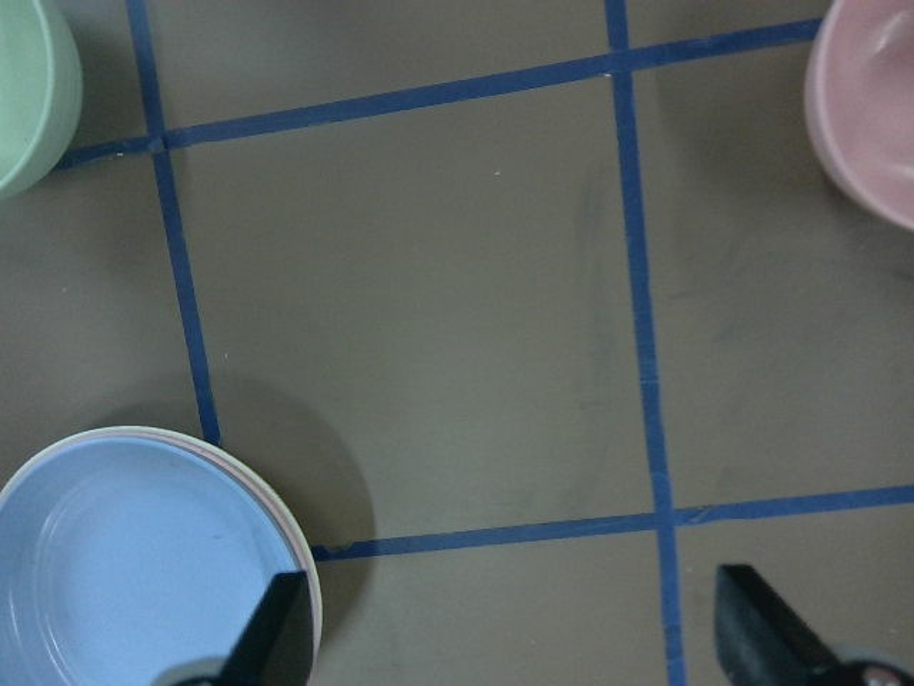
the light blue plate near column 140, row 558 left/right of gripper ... Left.
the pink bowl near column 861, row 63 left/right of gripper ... Right.
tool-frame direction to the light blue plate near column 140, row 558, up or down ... Down.
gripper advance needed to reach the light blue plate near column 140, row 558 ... 20.9cm.
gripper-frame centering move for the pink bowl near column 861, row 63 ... Right: 17.4cm, up: 17.0cm.
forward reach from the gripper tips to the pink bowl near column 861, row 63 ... 16.6cm.
